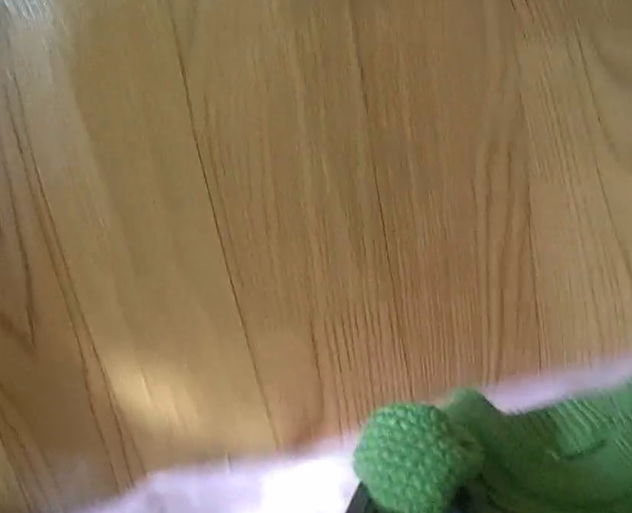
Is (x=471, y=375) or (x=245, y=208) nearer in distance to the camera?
(x=245, y=208)

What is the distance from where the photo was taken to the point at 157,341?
0.317 metres

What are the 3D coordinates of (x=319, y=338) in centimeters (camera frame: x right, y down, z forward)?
(0.2, 4.7, 33.0)

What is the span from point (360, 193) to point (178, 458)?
19.3 cm

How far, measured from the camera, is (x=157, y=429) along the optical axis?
32.8 centimetres

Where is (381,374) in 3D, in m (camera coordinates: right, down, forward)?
(0.039, 0.071, 0.338)

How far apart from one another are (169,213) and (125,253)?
0.032 meters

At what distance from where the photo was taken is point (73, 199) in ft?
0.944

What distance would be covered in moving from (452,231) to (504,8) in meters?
0.134

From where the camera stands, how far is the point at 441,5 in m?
0.287

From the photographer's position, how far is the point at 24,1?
9.89 inches

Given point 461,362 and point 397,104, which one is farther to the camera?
point 461,362

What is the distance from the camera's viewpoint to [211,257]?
12.17 inches

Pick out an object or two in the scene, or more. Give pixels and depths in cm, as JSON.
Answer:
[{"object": "pink sheet", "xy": [190, 503], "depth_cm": 30.1}, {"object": "wooden headboard", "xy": [367, 142], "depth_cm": 30.3}]

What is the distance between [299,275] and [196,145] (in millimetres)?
91

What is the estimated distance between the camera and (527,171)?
317 millimetres

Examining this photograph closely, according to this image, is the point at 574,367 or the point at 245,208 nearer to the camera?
the point at 245,208

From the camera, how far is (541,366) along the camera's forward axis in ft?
1.136
